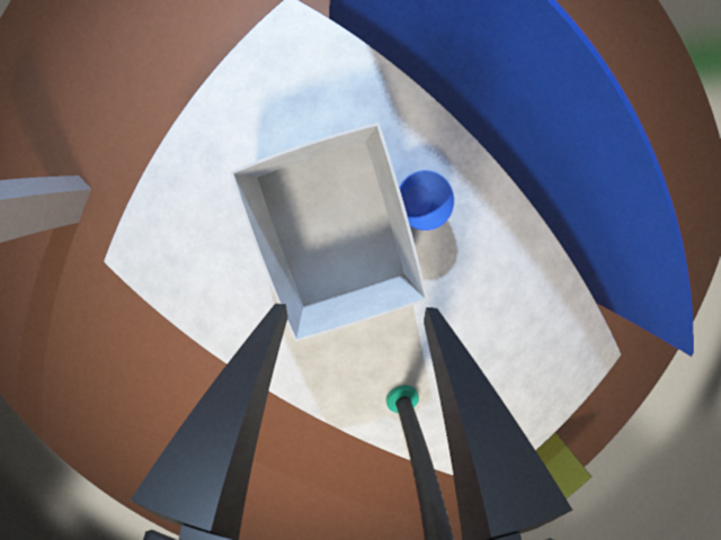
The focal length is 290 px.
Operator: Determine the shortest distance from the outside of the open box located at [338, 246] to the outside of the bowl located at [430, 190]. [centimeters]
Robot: 0.8
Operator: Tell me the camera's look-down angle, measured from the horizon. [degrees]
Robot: 74
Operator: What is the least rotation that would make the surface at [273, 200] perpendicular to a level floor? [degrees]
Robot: 89
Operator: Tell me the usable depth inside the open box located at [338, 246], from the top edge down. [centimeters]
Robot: 15.4
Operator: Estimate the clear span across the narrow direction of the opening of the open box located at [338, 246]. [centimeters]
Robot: 23.3
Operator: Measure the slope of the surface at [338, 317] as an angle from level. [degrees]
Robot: 90
